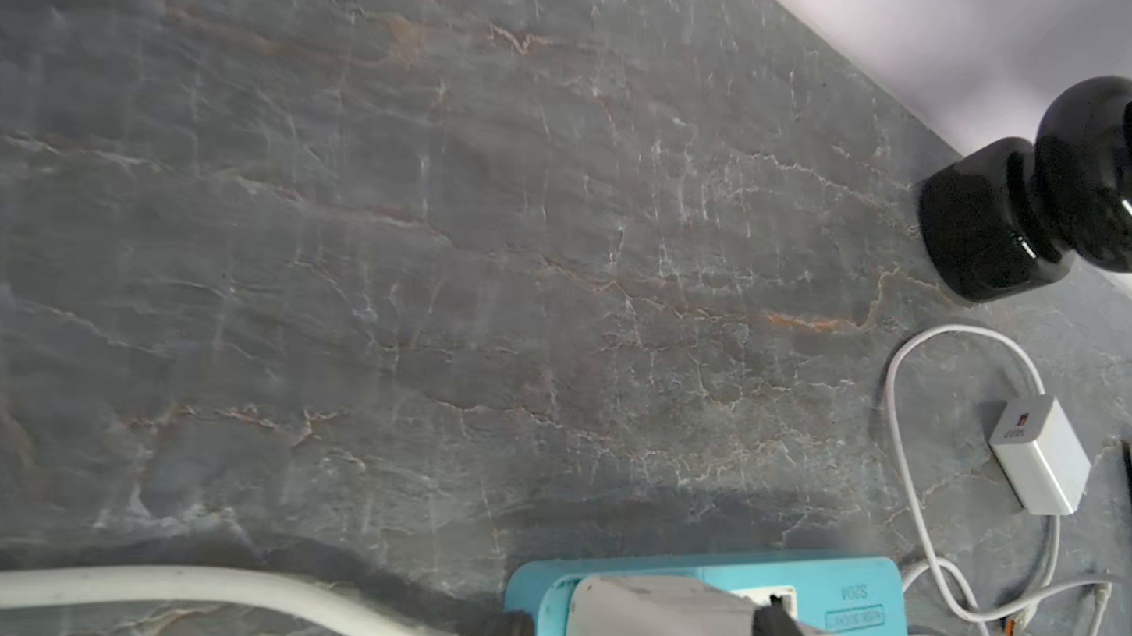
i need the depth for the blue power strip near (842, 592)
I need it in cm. 19.7
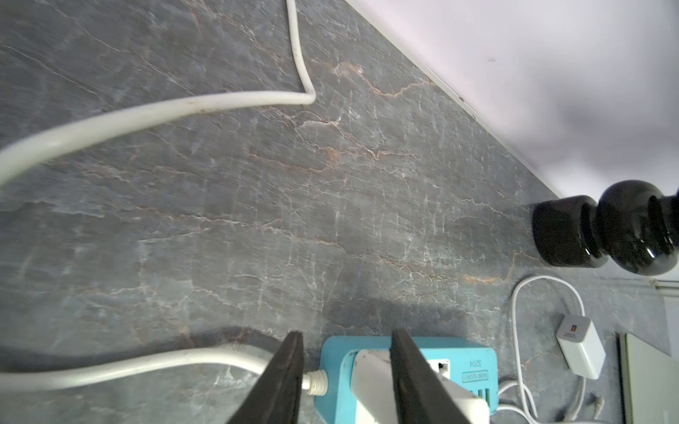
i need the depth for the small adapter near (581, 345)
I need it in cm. 29.9
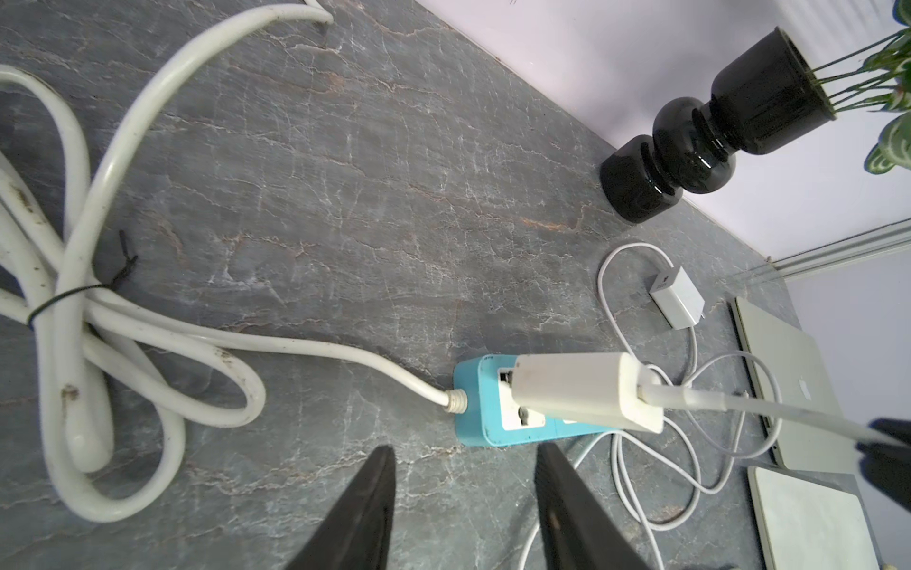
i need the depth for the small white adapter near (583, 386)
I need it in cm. 16.0
